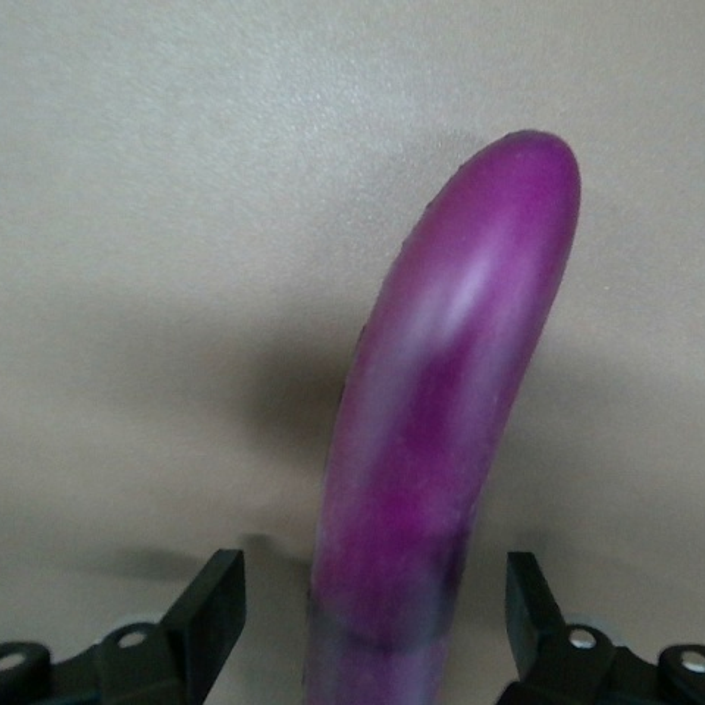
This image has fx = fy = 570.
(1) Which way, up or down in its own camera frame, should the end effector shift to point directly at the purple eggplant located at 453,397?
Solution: The answer is up.
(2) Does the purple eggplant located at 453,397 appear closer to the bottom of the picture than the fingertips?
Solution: No.
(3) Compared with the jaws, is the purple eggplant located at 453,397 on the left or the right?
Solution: It's right for the purple eggplant located at 453,397.
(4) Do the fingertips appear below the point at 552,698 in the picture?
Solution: No.
